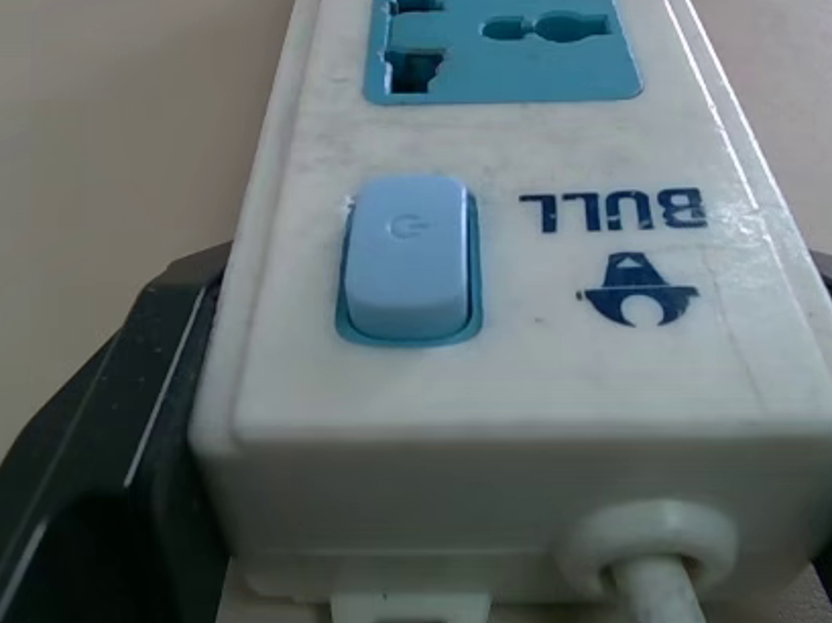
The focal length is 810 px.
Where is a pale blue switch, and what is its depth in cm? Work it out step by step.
Location: (409, 227)
Opposite edges: (346, 258), (466, 258)
Span in the image = 466 - 346 = 120 px
Real span ≈ 1.1 cm
Depth = focal length * real span / span in the image = 810 * 1.1 / 120 = 7.4 cm
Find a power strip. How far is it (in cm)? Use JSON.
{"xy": [531, 351], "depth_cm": 6.7}
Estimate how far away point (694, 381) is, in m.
0.064
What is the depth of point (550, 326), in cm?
6.8
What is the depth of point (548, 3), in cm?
10.8
